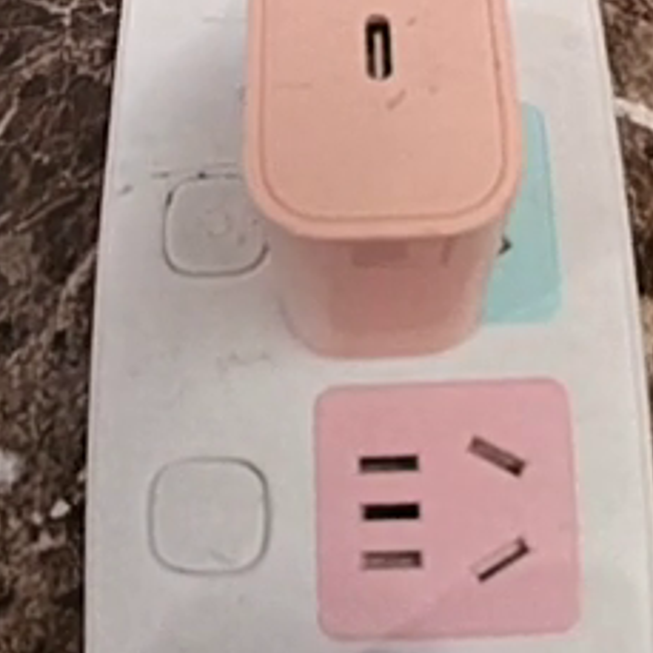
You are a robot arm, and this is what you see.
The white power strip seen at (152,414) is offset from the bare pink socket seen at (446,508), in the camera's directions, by 3.7 centimetres to the left, 1.1 centimetres up and 0.5 centimetres forward.
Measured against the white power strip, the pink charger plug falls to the right in the image.
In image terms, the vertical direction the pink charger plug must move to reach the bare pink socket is down.
